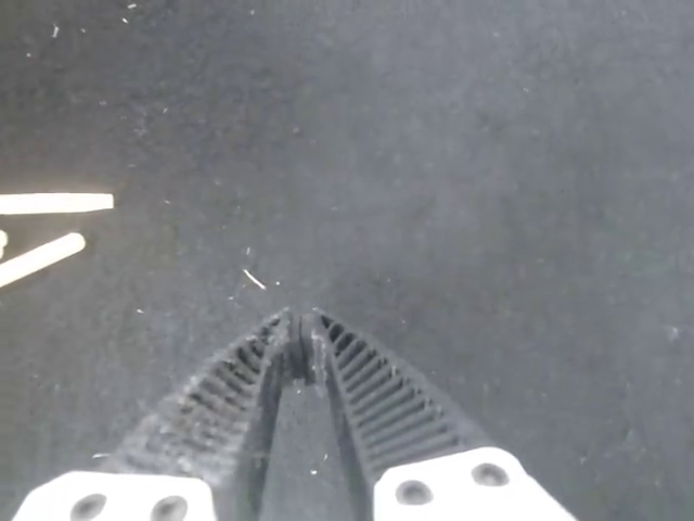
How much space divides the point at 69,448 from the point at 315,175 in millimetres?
107

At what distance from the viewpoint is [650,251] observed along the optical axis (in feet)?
0.525

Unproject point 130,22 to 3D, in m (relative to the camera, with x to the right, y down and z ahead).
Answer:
(-0.069, -0.076, 0.163)

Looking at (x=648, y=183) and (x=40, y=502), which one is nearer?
(x=40, y=502)

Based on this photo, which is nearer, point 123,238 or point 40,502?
point 40,502

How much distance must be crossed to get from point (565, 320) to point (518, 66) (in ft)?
0.283

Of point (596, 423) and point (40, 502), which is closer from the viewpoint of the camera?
point (40, 502)

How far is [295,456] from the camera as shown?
0.143 metres

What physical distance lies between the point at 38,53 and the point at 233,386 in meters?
0.132

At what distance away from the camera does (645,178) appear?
0.164 m

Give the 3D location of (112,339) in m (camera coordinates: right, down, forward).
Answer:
(-0.067, 0.025, 0.145)

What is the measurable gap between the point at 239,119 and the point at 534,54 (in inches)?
4.04

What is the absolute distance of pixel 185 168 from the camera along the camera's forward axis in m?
0.155

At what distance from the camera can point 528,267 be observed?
157 millimetres

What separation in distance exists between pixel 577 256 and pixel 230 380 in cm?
11.6

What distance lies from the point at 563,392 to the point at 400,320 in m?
0.054

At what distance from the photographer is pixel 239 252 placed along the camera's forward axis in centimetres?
15.2

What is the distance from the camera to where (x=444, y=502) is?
0.243 feet

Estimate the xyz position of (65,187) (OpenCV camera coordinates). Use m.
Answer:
(-0.085, -0.020, 0.152)

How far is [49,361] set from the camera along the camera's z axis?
0.143m

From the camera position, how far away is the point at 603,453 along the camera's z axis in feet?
0.486
